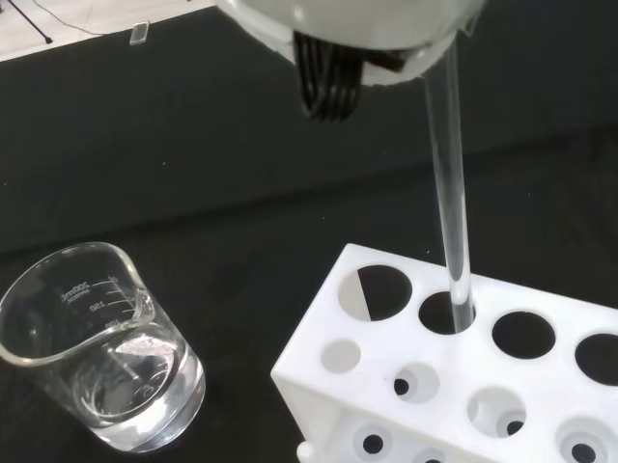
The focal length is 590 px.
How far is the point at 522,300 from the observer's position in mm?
229

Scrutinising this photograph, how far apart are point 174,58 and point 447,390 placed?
1.658 feet

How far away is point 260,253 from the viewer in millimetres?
399

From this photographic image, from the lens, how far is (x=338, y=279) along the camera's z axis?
0.26 m

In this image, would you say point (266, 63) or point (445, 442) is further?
point (266, 63)

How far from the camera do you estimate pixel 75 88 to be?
0.62 meters

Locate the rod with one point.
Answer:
(450, 193)

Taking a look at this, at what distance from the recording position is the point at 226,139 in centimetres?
49.7

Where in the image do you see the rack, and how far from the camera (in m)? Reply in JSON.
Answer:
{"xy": [454, 395], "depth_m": 0.210}

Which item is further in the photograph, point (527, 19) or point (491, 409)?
point (527, 19)

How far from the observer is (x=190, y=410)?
1.057ft

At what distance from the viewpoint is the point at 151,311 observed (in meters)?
0.27

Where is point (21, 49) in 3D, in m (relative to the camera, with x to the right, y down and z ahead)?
(-1.283, -0.811, 2.634)

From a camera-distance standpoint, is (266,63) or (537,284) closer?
(537,284)

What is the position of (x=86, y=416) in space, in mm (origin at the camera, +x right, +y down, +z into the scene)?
(-115, 94, 304)

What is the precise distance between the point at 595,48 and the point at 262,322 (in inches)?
13.37

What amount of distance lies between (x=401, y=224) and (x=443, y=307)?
15.3cm

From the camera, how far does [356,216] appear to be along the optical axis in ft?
1.32

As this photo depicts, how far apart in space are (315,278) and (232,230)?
0.08 m
